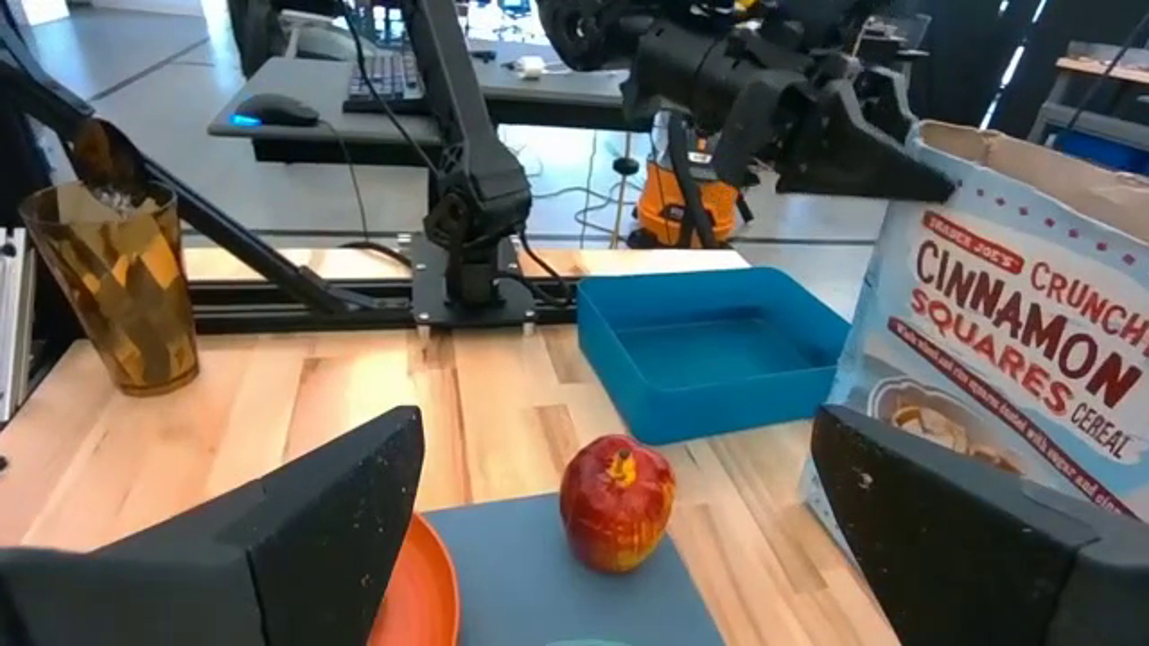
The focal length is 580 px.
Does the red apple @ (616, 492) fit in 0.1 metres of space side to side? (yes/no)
yes
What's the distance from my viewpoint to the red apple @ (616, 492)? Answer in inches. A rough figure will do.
13 inches
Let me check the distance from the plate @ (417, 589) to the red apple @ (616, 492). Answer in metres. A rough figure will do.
0.13 metres
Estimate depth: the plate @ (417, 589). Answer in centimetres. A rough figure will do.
34 centimetres
